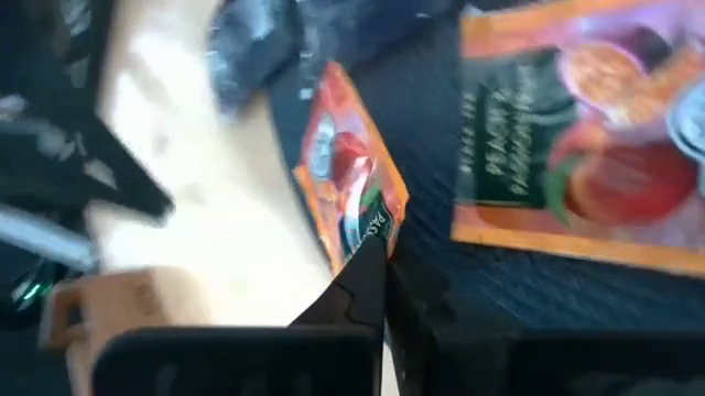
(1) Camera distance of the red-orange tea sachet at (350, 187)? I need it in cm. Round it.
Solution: About 12 centimeters
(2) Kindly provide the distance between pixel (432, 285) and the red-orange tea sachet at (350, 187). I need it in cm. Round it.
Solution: About 5 centimeters
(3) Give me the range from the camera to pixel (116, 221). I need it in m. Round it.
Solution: About 0.38 meters
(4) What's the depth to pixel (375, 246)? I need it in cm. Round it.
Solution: About 10 centimeters
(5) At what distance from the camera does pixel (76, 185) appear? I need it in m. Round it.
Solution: About 0.10 meters
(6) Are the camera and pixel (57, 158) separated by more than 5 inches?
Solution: No
